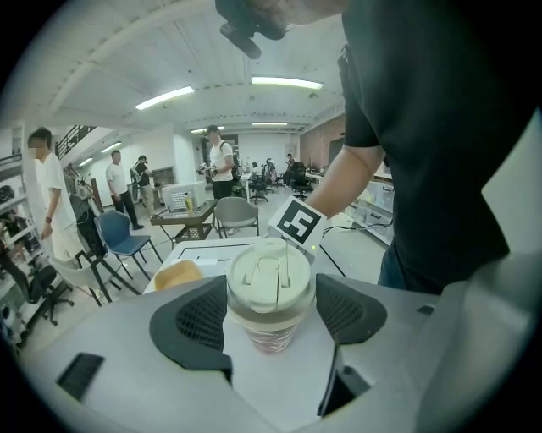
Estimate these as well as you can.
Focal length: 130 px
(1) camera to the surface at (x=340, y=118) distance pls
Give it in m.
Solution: 2.92 meters
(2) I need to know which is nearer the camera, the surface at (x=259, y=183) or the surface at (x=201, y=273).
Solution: The surface at (x=201, y=273)
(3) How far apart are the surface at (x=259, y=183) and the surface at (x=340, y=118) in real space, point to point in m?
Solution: 3.10 meters
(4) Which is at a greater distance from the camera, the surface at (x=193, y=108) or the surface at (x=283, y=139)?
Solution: The surface at (x=283, y=139)
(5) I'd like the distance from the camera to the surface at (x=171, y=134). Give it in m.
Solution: 3.13 meters
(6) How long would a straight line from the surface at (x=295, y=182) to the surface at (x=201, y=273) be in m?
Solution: 4.03 meters
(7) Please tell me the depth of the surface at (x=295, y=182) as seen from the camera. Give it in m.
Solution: 4.00 meters
